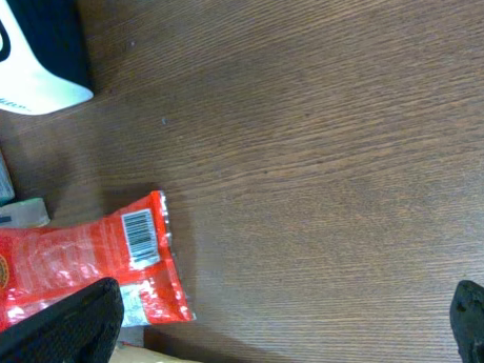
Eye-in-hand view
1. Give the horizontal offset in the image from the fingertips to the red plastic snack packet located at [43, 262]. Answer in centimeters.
19.9cm left
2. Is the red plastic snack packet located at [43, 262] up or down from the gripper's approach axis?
down
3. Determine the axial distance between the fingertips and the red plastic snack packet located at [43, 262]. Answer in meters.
0.148m
